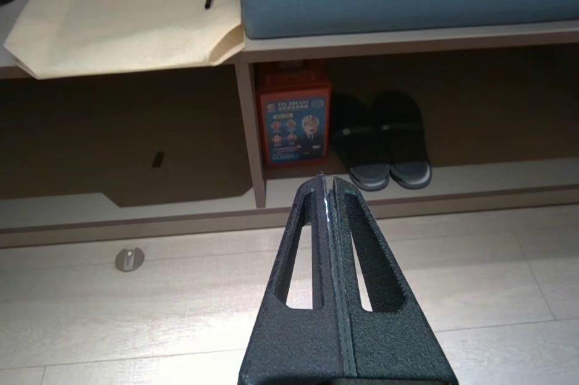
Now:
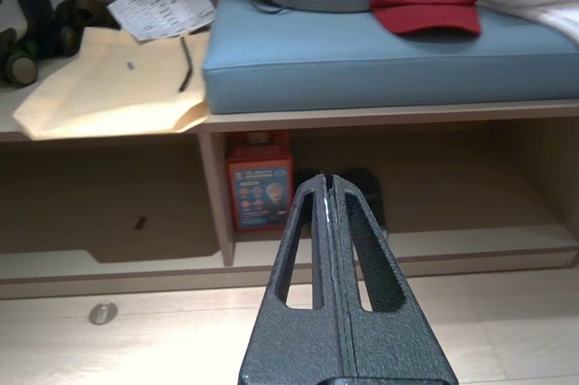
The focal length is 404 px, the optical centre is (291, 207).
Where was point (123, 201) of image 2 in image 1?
[135, 134]
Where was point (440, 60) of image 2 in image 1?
out of view
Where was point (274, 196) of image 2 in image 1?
[309, 129]
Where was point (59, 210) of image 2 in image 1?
[65, 147]
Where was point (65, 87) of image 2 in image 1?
[61, 4]
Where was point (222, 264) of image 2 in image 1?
[254, 205]
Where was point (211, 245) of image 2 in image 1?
[241, 184]
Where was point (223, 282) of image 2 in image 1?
[255, 224]
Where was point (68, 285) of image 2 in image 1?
[89, 232]
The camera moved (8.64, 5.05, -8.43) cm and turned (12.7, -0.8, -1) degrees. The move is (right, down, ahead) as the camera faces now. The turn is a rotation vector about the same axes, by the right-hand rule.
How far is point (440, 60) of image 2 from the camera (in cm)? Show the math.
Same point in image 1: out of view, so can't triangulate
Estimated depth ≈ 63.8 cm
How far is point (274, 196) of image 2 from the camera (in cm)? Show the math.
Same point in image 1: (309, 129)
Lens distortion: small
With the camera's turn undone = (309, 129) rotated by (-12.7, 0.8, 1) degrees = (315, 220)
Parallax in x = 315 - 274 = 41 px
Pixels from centre = 315 - 291 = 24 px
Depth = (focal length · move right - pixels from centre · move ahead) / parallax = (404 · 8.64 - 24 · (-8.43)) / 41 = (3490.56 - (-202.32)) / 41 = 3692.88 / 41 = 90.1 cm
